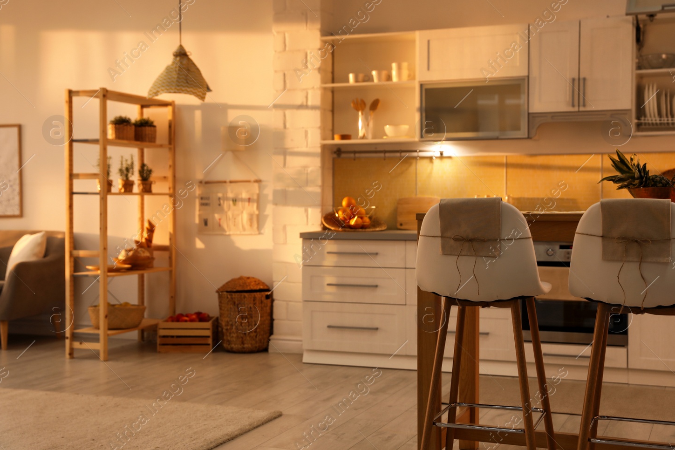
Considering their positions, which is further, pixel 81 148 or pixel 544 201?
pixel 81 148

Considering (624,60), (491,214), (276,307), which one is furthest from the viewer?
(276,307)

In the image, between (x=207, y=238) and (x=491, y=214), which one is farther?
(x=207, y=238)

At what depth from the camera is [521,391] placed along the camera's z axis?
2107 millimetres

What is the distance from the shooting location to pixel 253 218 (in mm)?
5175

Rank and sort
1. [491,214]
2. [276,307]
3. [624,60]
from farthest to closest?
1. [276,307]
2. [624,60]
3. [491,214]

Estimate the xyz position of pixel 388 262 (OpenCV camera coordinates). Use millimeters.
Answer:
(318, 232, 4325)

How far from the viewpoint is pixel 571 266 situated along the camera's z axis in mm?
2174

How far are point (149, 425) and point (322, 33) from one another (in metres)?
2.89

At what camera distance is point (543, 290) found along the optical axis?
216cm

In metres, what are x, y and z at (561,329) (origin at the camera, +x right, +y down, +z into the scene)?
(1.29, 0.60, 3.97)

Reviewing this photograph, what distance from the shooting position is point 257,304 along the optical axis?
4.84 m

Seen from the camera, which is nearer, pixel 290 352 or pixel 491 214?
pixel 491 214

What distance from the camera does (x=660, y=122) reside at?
418 centimetres

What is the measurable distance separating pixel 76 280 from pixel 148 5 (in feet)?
7.47

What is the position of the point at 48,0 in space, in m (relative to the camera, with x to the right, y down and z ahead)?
(-2.37, -1.84, 5.65)

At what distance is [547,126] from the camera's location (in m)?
4.55

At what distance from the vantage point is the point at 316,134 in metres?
4.76

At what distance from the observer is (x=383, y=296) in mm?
4337

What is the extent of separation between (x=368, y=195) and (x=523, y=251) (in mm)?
2864

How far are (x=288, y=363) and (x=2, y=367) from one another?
6.02 ft

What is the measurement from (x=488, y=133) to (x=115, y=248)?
305 centimetres

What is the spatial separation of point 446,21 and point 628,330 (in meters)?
2.36
